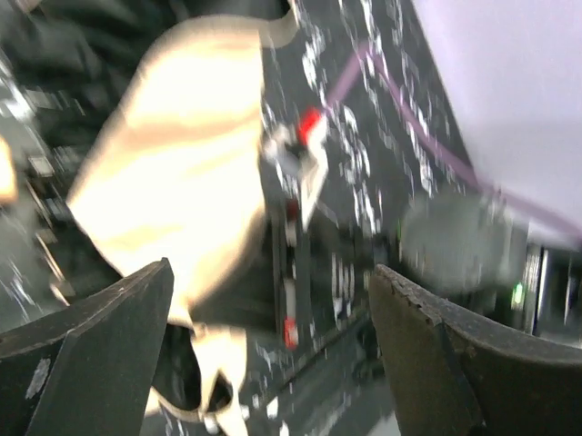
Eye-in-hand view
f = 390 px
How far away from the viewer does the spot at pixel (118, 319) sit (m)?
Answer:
About 0.100 meters
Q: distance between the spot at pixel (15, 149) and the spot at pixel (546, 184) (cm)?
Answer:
About 66.7 centimeters
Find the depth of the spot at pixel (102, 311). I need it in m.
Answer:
About 0.092 meters
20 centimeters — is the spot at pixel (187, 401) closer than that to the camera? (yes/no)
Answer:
No
